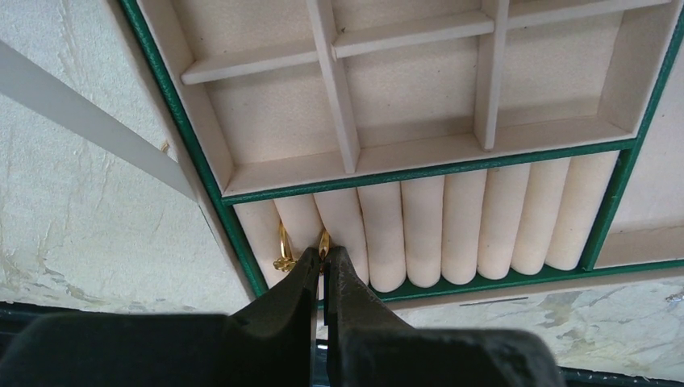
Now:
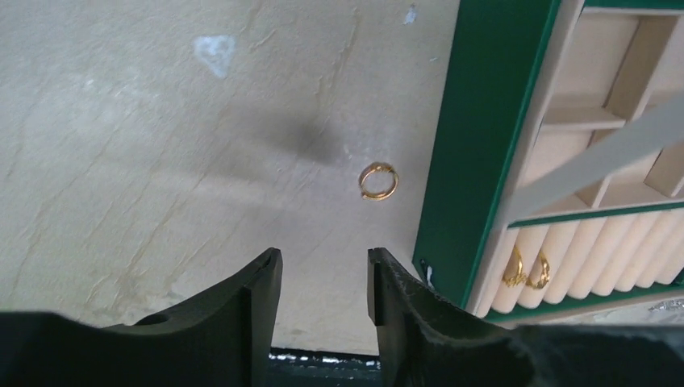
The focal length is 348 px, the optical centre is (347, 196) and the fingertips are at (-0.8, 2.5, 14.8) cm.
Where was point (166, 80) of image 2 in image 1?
out of view
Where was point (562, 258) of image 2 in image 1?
[363, 236]
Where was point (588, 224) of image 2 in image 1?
[371, 193]
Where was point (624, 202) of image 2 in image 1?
[404, 163]
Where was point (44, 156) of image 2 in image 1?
out of view
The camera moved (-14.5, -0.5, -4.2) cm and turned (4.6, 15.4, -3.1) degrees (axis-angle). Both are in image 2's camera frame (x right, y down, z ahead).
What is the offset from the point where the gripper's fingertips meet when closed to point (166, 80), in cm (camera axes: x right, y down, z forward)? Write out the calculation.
Same point in image 1: out of view, so can't triangulate
Estimated depth ≈ 14.4 cm
Right of the camera = (x - centre x) * depth / focal length = (166 - 347) * 14.4 / 348 = -7.5 cm
Down from the camera = (y - centre y) * depth / focal length = (80 - 196) * 14.4 / 348 = -4.8 cm
Offset = (right, down, depth) - fingertips = (-7.5, -4.8, 14.4) - (-0.8, 2.5, 14.8) = (-6.7, -7.3, -0.4) cm
Between the fingers? no
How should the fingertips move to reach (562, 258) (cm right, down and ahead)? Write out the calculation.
Same point in image 1: (363, 236)
Lens distortion: small
With the camera's turn undone = (363, 236) rotated by (-4.6, -15.4, 3.1) degrees = (265, 264)
Disparity in x = 265 - 562 = -297 px
Pixels from centre = 265 - 347 = -82 px
Depth = (focal length * move right - pixels from centre * move ahead) / disparity = (348 * (-14.5) - (-82) * (-4.2)) / (-297) = (-5046 - 344.4) / (-297) = -5390.4 / (-297) = 18.1 cm
Right of the camera = (x - centre x) * depth / focal length = (562 - 347) * 18.1 / 348 = 11.2 cm
Down from the camera = (y - centre y) * depth / focal length = (258 - 196) * 18.1 / 348 = 3.2 cm
Offset = (right, down, depth) - fingertips = (11.2, 3.2, 18.1) - (-0.8, 2.5, 14.8) = (12.0, 0.7, 3.3) cm
Between the fingers? no
